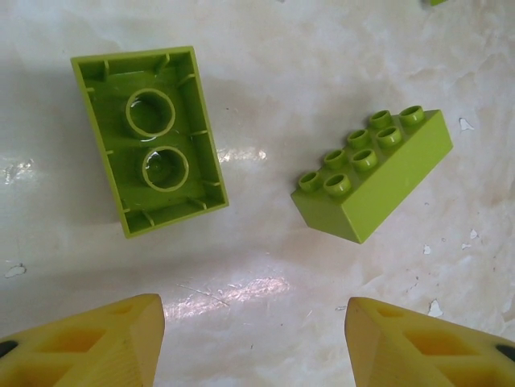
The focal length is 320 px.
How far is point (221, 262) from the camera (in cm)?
12.6
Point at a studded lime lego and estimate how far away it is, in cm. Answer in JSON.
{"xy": [344, 199], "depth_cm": 11.2}
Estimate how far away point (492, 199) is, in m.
0.212
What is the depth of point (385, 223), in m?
0.167
